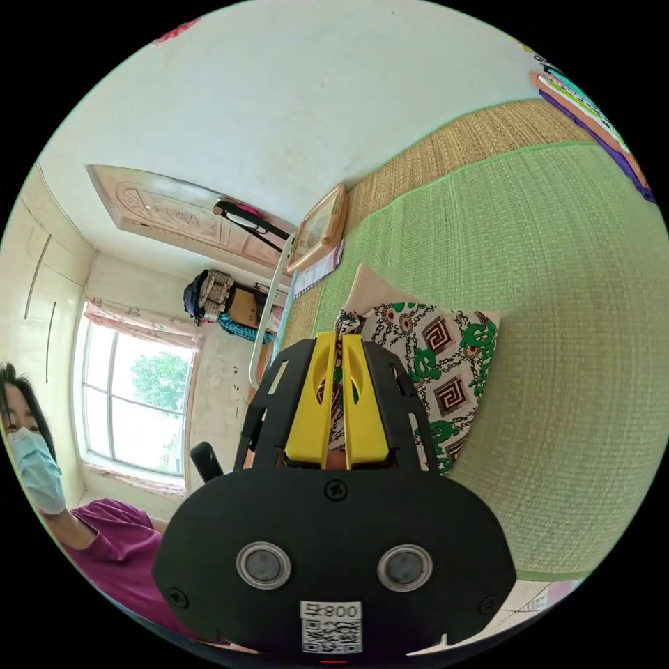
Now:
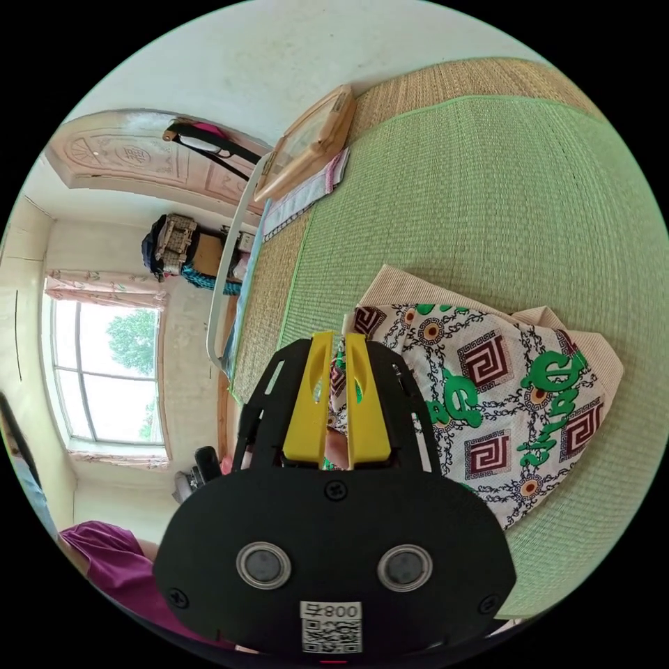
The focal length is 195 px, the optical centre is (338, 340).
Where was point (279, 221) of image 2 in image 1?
[305, 286]
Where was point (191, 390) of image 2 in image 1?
[217, 427]
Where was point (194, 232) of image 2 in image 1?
[231, 287]
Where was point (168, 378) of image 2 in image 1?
[196, 413]
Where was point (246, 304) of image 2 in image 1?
[281, 342]
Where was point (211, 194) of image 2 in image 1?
[247, 256]
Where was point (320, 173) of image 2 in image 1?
[328, 255]
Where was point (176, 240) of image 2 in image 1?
[216, 292]
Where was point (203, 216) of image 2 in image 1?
[239, 274]
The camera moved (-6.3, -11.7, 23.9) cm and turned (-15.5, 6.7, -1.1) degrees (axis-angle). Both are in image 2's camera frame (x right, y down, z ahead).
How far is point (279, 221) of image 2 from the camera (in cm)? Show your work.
In image 1: (305, 286)
Lens distortion: too large to triangulate
Estimated depth ≈ 48.8 cm
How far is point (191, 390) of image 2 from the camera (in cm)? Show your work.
In image 1: (217, 427)
Lens distortion: too large to triangulate
Estimated depth ≈ 239.5 cm
